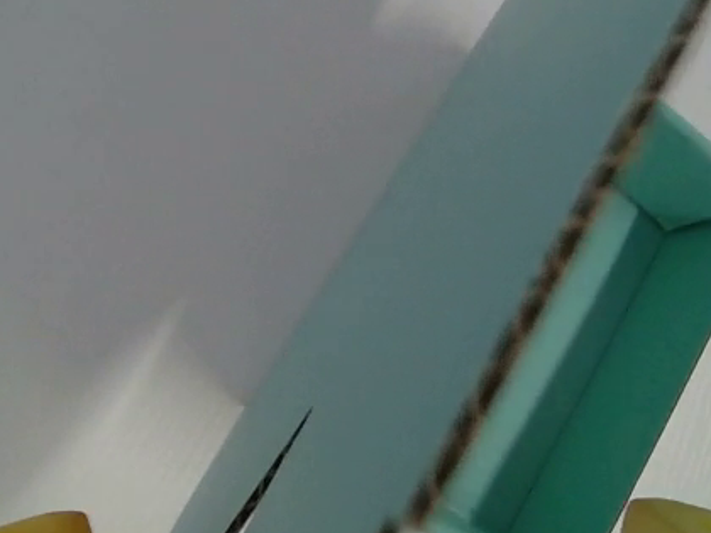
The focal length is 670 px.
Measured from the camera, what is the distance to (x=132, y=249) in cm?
20.6

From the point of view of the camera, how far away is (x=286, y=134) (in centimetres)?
22.5

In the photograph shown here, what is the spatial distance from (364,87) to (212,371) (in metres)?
0.111

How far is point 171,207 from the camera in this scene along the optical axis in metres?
0.211

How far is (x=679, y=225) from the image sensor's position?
259mm

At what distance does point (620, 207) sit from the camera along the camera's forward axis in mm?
257

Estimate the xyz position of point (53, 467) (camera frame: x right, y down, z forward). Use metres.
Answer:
(-0.090, 0.060, 0.191)

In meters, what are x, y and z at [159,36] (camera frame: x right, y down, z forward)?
(-0.064, -0.075, 0.217)

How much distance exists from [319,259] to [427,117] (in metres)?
0.066

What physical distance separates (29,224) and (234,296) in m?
0.066

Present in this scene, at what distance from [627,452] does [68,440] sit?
17.4cm

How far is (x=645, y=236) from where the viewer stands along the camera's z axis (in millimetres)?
260

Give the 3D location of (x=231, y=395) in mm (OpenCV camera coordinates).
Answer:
(-40, 41, 208)

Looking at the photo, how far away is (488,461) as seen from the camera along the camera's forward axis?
22.8cm

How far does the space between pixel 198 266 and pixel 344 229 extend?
5.0cm

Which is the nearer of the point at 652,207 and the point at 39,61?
the point at 39,61

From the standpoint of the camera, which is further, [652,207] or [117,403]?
[652,207]

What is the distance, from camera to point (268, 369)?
211 mm

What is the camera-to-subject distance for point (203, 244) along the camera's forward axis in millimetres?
212

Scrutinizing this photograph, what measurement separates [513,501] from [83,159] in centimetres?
18.2

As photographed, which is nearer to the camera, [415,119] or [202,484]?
[202,484]
